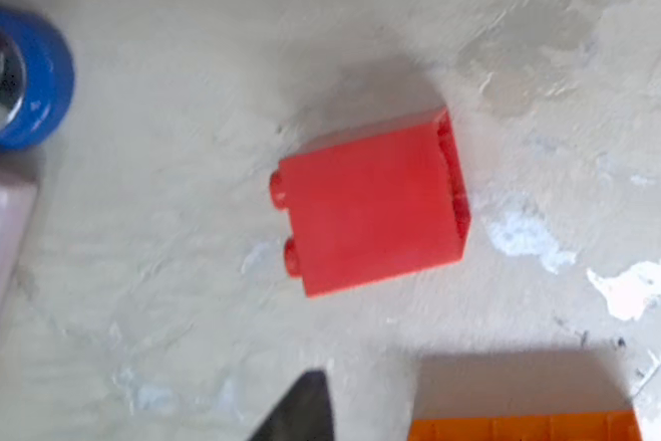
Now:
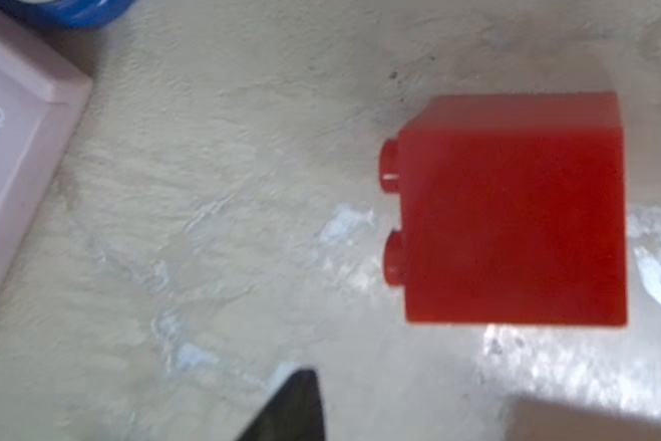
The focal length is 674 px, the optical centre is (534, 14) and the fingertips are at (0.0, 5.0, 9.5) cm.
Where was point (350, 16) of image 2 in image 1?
[239, 92]
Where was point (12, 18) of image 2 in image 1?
out of view
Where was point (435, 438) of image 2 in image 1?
[359, 406]
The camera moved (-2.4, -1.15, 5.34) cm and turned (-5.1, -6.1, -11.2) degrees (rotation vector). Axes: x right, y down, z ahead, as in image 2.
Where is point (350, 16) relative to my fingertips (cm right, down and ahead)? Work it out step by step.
Match in image 1: (239, 92)
Lens distortion: small, but non-square pixels can throw off triangulation
Estimated depth ≈ 14.5 cm
Right of the camera = (x − centre x) × depth ÷ focal length = (350 − 534) × 14.5 ÷ 674 = -4.0 cm
Down from the camera = (y − centre y) × depth ÷ focal length = (16 − 14) × 14.5 ÷ 674 = 0.0 cm
From the fingertips = (right, down, depth) − fingertips = (-4.0, 0.0, 14.5) − (0.0, 5.0, 9.5) = (-4.0, -5.0, 5.0) cm
Between the fingers? no
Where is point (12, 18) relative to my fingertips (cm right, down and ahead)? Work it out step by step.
Match in image 1: out of view, so can't triangulate
Estimated depth ≈ 14.5 cm
Right of the camera = (x − centre x) × depth ÷ focal length = (12 − 534) × 14.5 ÷ 674 = -11.2 cm
Down from the camera = (y − centre y) × depth ÷ focal length = (18 − 14) × 14.5 ÷ 674 = 0.1 cm
From the fingertips = (right, down, depth) − fingertips = (-11.2, 0.1, 14.5) − (0.0, 5.0, 9.5) = (-11.2, -4.9, 5.0) cm
Between the fingers? no
